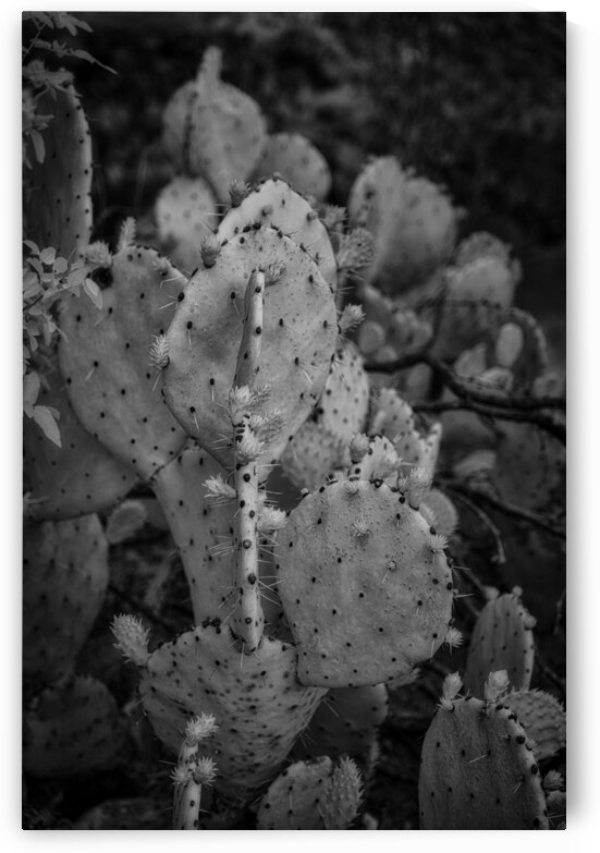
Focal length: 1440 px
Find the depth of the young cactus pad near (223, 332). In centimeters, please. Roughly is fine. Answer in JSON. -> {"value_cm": 143}
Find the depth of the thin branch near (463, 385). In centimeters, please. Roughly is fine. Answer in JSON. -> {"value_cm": 185}
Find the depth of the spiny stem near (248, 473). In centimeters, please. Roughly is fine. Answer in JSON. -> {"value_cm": 134}
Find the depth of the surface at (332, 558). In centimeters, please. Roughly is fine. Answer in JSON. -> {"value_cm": 140}
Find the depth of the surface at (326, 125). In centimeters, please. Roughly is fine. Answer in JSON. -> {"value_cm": 208}
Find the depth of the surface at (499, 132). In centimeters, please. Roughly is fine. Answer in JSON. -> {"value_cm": 198}
